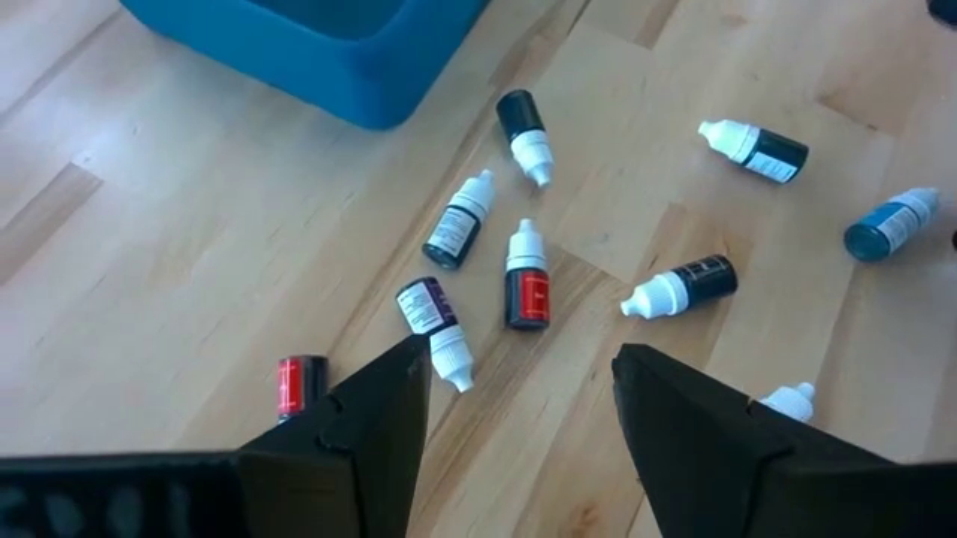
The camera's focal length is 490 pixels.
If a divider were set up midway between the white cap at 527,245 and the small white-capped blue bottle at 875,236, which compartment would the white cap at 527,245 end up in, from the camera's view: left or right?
left
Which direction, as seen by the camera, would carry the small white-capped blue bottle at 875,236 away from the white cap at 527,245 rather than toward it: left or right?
right
